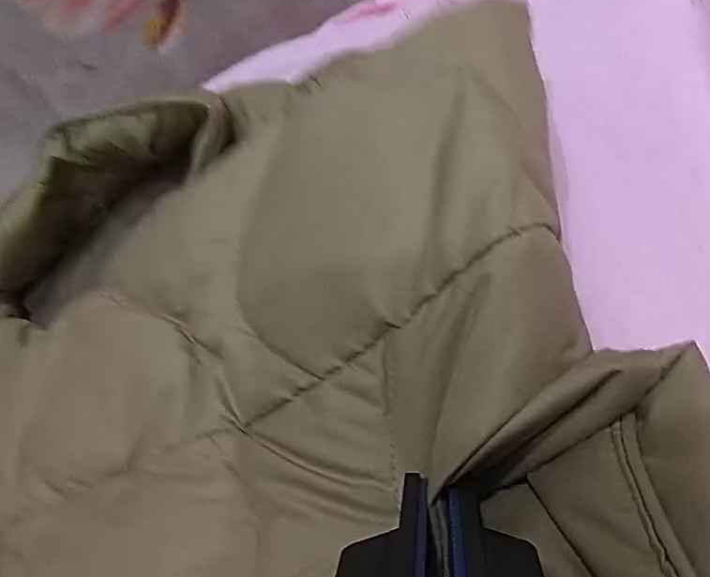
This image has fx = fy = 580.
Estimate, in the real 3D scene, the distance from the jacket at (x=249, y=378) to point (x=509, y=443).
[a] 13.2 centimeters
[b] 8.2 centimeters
[b] 8.2 centimeters
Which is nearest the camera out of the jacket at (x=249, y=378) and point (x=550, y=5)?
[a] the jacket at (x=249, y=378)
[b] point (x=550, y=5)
[a] the jacket at (x=249, y=378)
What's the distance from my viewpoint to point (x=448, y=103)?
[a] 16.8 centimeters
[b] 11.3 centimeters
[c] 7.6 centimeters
[a] 16.8 centimeters
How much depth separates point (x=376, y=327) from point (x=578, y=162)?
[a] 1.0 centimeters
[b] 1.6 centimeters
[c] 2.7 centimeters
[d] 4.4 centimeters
[c] 2.7 centimeters
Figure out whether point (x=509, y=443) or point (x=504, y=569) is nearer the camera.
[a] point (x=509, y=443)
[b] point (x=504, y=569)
[b] point (x=504, y=569)
